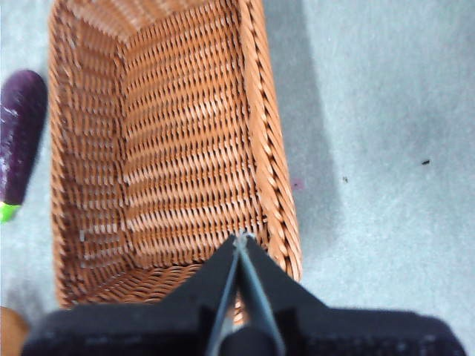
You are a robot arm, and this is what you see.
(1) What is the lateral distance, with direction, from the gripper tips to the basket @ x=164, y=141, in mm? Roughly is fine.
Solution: left 70
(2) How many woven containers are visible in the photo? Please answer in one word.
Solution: One
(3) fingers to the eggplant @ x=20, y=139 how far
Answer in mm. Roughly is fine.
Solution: 329
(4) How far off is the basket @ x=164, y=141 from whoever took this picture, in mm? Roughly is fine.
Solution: 299
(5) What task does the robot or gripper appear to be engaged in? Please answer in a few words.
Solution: Possibly placing items into a basket
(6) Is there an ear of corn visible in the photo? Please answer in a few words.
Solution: No, there is not.
